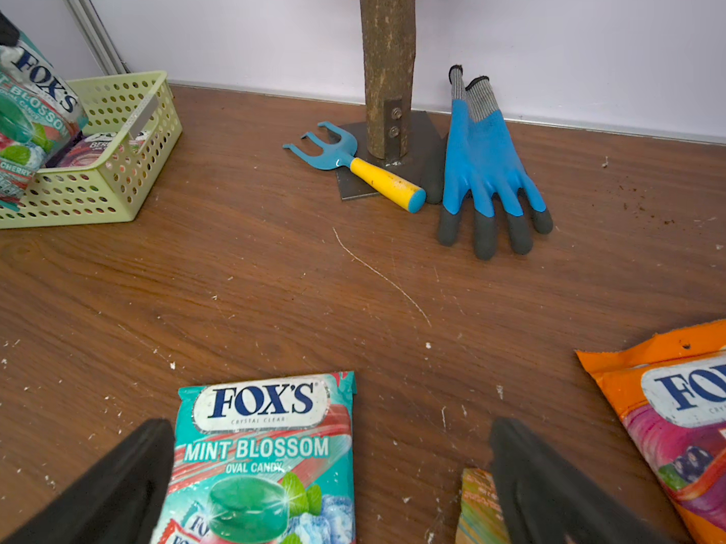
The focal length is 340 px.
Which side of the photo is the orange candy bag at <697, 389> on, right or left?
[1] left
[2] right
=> 2
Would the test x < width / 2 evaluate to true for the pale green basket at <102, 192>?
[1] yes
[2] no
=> 1
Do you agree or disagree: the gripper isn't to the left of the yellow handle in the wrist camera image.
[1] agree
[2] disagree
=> 2
